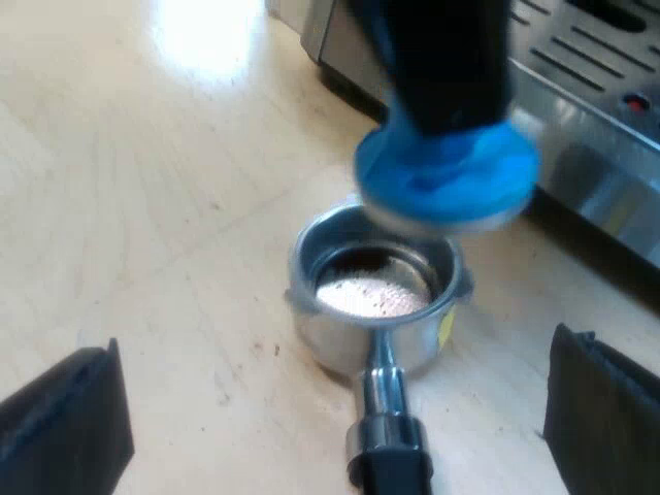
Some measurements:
[INFO] the metal holder at (376, 294) distance to camera: 24.3 centimetres
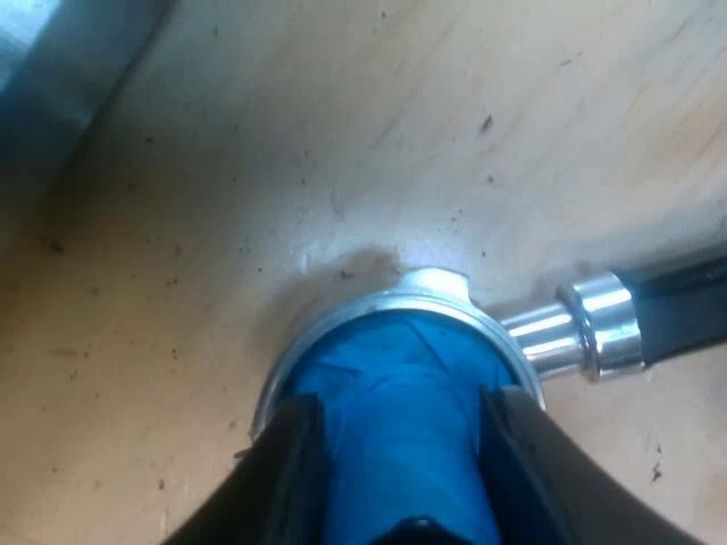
[INFO] pixel (420, 77) distance to camera: 16.6 centimetres
